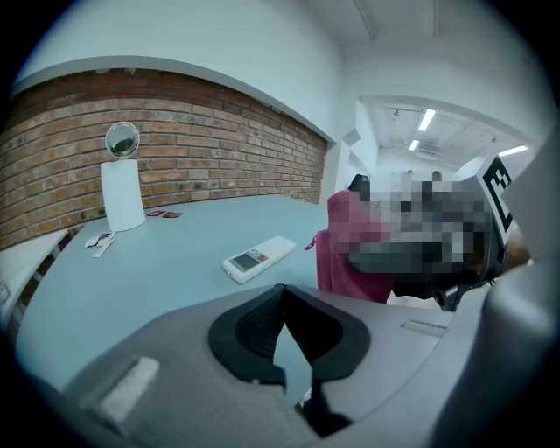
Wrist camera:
Is the cloth further back in the scene than the spot at (178, 186)? Reply YES or NO.
NO
Point to the white remote control.
(259, 258)
